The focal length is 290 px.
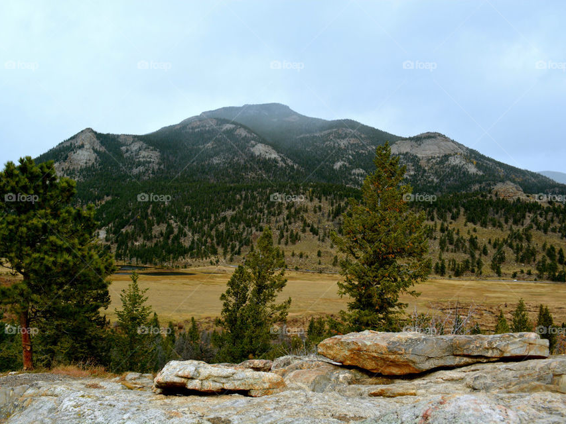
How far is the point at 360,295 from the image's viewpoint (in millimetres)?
16845

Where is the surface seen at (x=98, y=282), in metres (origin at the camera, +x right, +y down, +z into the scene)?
(-10.17, 3.92, 15.66)

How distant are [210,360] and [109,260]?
613 inches

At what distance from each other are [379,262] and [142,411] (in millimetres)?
13991

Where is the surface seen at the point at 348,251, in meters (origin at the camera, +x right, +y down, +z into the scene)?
(3.79, 2.34, 17.11)

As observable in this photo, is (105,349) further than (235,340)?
No

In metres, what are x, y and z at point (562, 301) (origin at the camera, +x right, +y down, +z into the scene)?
(49.73, 16.12, 53.30)

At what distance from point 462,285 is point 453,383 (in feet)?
257

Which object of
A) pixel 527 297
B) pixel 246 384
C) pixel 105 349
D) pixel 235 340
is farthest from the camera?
pixel 527 297

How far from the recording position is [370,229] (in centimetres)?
1701

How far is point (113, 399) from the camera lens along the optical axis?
237 inches

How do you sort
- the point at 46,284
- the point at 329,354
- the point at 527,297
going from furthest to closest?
the point at 527,297
the point at 46,284
the point at 329,354

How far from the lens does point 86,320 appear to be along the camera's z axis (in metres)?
16.4

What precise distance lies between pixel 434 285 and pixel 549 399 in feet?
258

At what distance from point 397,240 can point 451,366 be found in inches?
339

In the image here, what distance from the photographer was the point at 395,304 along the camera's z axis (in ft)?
54.3

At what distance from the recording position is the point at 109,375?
10847 mm

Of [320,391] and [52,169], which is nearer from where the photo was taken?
[320,391]

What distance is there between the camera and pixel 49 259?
12685 millimetres

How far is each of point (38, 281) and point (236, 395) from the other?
41.0 feet

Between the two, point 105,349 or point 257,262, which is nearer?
point 105,349

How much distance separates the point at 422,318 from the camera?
16575 mm

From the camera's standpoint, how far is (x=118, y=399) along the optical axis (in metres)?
6.00
